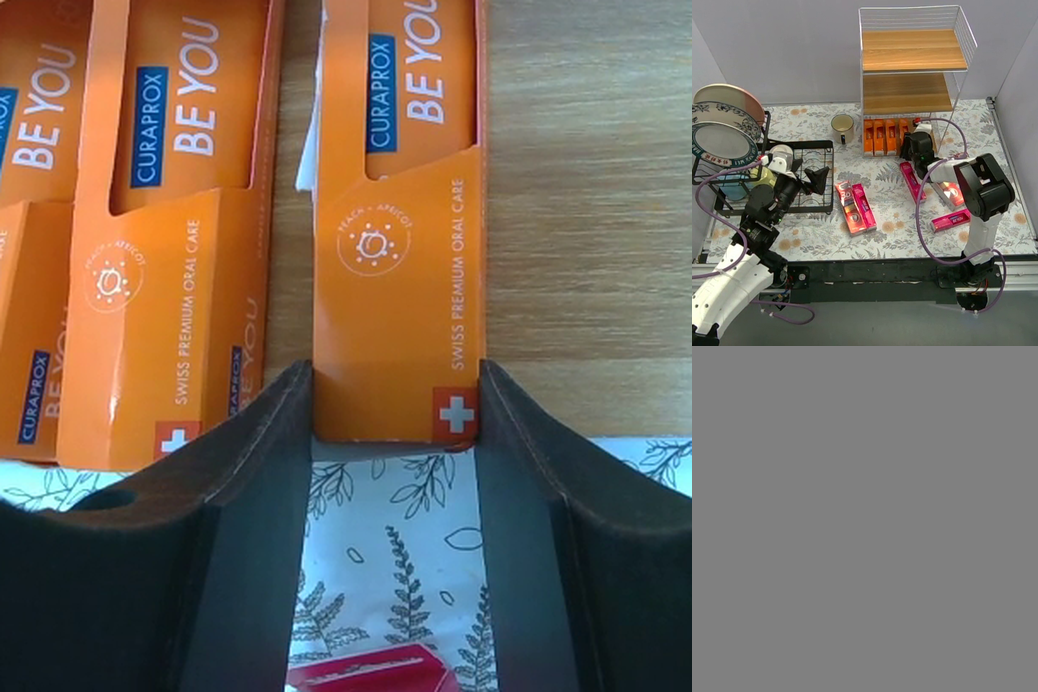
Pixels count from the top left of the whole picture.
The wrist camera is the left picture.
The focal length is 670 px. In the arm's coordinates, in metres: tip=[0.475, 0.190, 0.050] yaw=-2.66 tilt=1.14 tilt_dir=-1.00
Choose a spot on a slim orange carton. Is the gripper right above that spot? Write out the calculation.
Slim orange carton: at (400, 166)
Where the gripper would land: (394, 378)
Gap right in the image ≈ 0.004 m
Gap up in the image ≈ 0.045 m
Image right, in the arm's axes = (cos(yaw), sin(yaw)) = (cos(-2.66), sin(-2.66)) = (-0.886, -0.463)
Image up, in the arm's axes = (-sin(yaw), cos(yaw)) = (0.463, -0.886)
Move = gap right * image right + gap up * image up = 0.004 * (-0.886, -0.463) + 0.045 * (0.463, -0.886) = (0.017, -0.042) m
Target = tip + move = (0.475, 0.190) + (0.017, -0.042) = (0.492, 0.148) m
Length of the move = sqrt(0.017^2 + (-0.042)^2) = 0.045 m
Lined up (within 0.02 m)? 0.045 >= 0.02, so no
